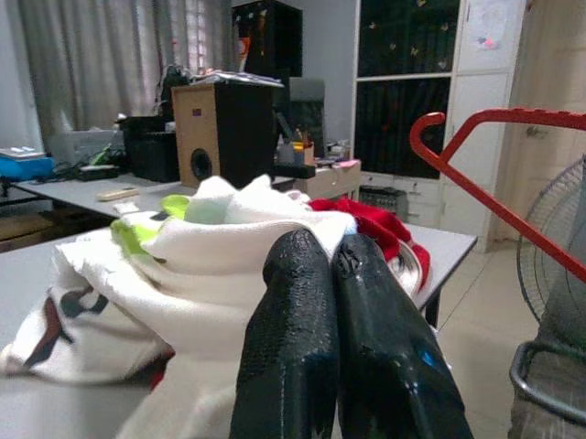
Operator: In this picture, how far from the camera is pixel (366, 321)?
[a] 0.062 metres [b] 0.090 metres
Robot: a
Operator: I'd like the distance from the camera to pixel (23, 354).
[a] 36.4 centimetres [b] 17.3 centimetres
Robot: a
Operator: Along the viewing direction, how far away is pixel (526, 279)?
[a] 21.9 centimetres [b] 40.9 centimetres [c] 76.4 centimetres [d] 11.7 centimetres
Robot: c
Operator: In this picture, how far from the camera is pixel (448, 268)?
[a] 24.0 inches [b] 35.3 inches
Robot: a
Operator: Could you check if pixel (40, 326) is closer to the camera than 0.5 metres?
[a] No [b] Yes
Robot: b
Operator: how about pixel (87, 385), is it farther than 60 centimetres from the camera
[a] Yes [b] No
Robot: b
